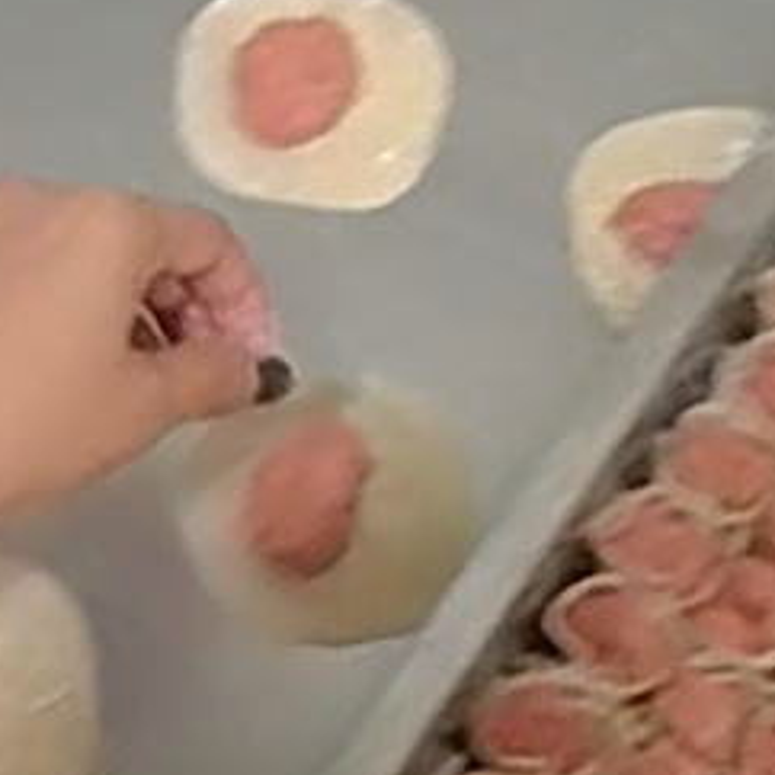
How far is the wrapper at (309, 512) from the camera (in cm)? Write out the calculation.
Opposite edges: (173, 512), (479, 512)
Physical span ~ 8.5 cm
Apparent span = 479 - 173 = 306 px
Focal length ~ 2090 px
Distance from the camera = focal length * physical span / apparent span = 2090 * 8.5 / 306 = 58.1 cm
